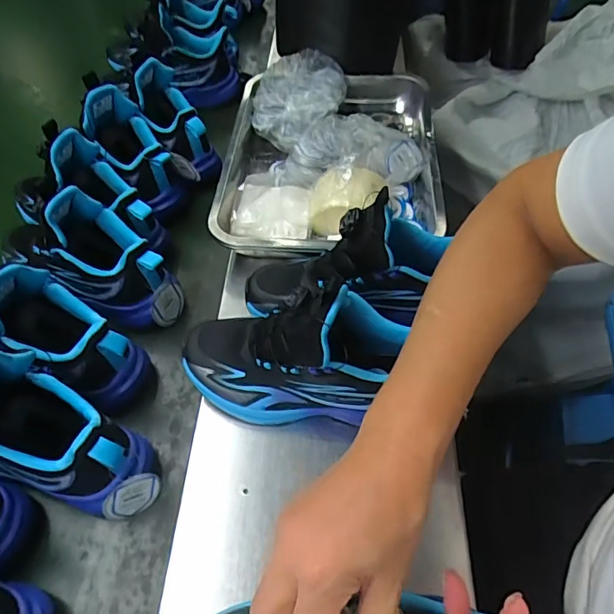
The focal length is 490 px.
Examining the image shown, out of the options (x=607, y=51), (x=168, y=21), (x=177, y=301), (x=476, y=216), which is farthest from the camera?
(x=607, y=51)

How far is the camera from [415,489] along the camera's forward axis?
251mm

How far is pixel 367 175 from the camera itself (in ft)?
1.902

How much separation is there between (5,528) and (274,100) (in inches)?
22.90

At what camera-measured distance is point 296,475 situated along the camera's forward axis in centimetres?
42.7

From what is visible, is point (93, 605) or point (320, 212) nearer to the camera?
point (93, 605)

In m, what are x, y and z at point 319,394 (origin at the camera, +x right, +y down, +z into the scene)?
(0.011, 0.074, 0.414)

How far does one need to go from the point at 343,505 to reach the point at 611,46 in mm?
1023

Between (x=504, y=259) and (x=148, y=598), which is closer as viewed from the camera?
(x=504, y=259)

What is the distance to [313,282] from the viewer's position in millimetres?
480

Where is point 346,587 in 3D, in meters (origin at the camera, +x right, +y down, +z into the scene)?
(0.019, 0.133, 0.232)

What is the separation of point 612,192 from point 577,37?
2.769ft

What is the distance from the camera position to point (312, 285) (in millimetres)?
480

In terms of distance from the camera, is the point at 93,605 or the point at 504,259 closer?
the point at 504,259

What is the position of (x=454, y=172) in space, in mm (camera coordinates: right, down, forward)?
(264, -240, 880)

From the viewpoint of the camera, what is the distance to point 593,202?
26.2cm

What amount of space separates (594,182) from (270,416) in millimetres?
308

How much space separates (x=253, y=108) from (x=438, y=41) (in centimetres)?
52.0

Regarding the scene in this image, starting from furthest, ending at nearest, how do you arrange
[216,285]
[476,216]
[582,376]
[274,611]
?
[582,376] > [216,285] > [476,216] > [274,611]

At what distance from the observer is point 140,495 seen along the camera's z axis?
1.376 feet

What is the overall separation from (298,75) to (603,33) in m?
0.613

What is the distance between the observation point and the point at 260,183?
0.623m

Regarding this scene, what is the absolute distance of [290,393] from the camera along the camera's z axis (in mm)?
425
